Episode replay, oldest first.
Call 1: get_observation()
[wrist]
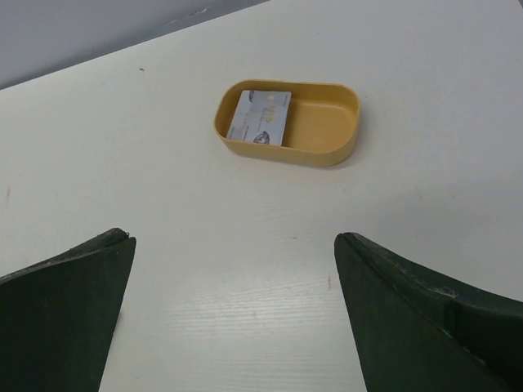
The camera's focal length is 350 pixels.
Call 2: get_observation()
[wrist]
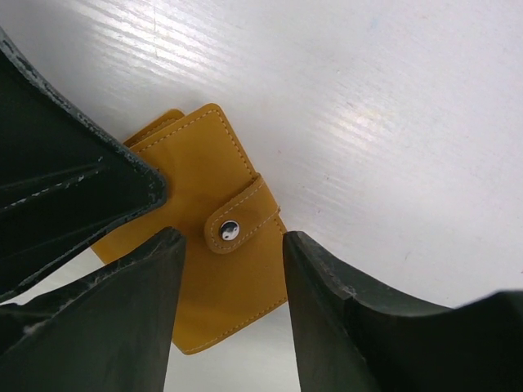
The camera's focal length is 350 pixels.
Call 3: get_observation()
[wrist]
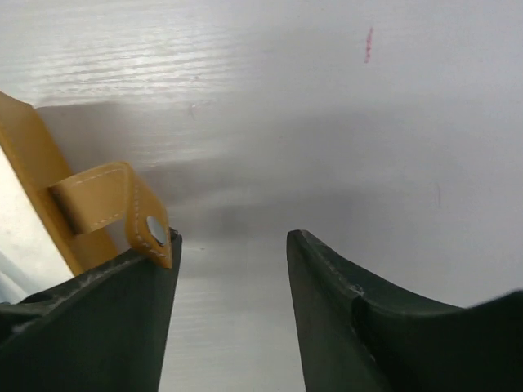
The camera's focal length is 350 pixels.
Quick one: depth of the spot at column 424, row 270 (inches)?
8.4in
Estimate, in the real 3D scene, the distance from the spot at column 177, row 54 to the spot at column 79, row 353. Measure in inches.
6.0in
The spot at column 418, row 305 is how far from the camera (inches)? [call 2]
2.9in
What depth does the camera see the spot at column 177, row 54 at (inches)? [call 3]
6.9in
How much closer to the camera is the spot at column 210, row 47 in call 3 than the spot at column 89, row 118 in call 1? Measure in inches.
17.1in
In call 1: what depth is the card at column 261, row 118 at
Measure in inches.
18.8in
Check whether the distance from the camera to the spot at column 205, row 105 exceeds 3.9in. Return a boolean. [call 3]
True
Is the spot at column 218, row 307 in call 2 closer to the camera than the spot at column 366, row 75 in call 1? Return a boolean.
True
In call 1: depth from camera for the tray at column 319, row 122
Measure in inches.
18.9in
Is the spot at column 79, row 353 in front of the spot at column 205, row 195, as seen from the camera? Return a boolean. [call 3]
True
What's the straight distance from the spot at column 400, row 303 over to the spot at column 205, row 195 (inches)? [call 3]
5.4in
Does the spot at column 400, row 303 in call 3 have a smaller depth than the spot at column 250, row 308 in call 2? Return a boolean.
True
